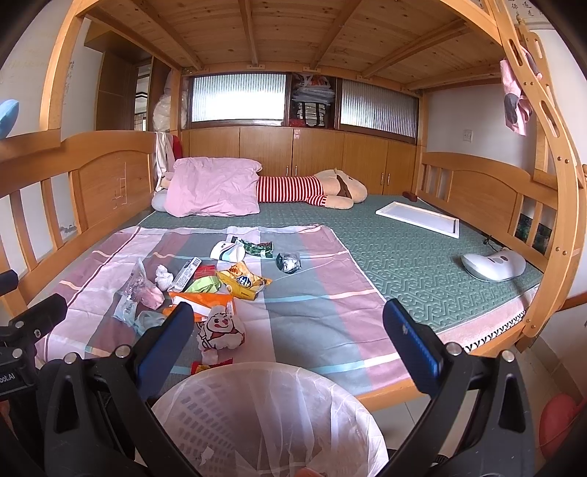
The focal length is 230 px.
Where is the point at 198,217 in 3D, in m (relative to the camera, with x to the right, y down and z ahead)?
(-0.449, -0.101, 1.034)

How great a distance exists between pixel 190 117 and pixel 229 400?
180.0 centimetres

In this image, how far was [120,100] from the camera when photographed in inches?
71.20

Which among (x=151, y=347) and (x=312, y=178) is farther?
(x=312, y=178)

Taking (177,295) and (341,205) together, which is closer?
(177,295)

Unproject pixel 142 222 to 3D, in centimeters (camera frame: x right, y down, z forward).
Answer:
(-73.7, -7.7, 94.7)

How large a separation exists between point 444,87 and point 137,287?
6.851ft

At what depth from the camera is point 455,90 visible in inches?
41.70

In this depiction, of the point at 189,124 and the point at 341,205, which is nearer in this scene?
the point at 341,205

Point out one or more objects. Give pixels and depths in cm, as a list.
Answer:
- lined bin (270,415): 27.5 cm

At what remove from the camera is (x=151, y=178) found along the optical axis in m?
1.122

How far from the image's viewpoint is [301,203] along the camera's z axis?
134.0cm

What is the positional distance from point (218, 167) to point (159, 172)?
39.5cm

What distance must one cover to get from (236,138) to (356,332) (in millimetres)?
1502

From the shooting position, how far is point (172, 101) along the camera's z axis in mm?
1266

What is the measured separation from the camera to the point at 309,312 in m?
0.483

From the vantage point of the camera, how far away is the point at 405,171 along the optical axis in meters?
1.697

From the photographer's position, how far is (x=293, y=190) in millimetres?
1301
